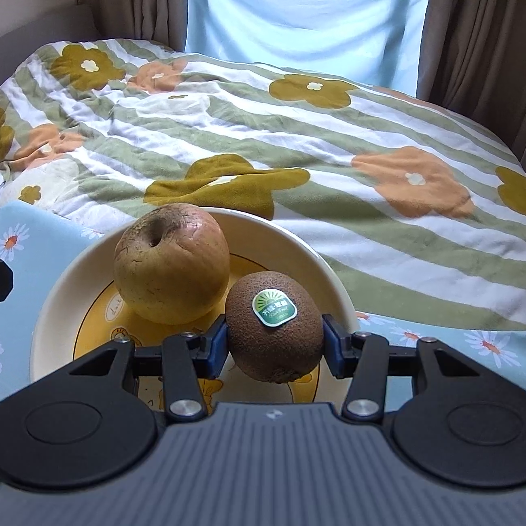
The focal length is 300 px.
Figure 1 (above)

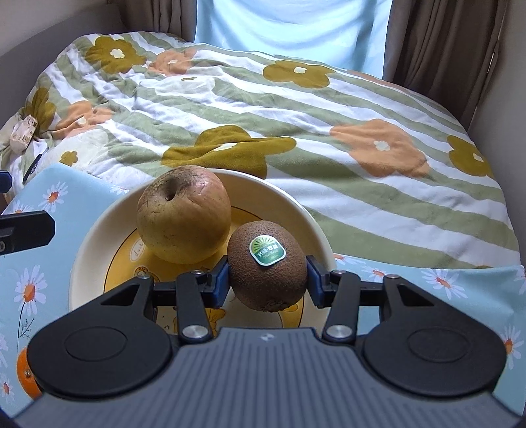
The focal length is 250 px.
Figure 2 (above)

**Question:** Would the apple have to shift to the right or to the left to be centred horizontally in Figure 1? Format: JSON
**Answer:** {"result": "right"}

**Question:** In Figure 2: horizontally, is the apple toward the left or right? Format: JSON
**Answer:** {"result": "left"}

